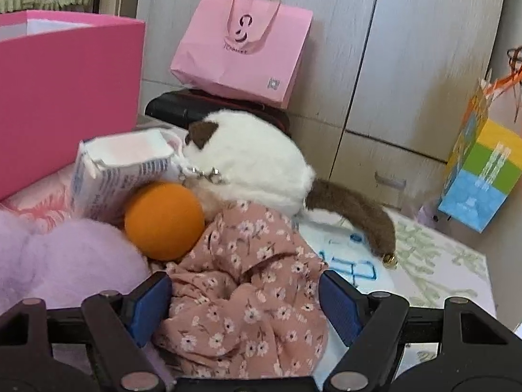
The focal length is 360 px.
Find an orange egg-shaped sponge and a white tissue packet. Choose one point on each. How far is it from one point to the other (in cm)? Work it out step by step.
Orange egg-shaped sponge: pixel (165, 223), depth ~ 16.5 cm
White tissue packet: pixel (114, 165), depth ~ 15.0 cm
Difference across the image ~ 3.3 cm
Depth difference = 16.5 - 15.0 = 1.5 cm
Straight-line distance = sqrt(difference across the image**2 + depth difference**2) = sqrt(3.3**2 + 1.5**2) = 3.6 cm
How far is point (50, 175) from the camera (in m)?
0.25
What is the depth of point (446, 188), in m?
0.57
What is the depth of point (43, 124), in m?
0.22
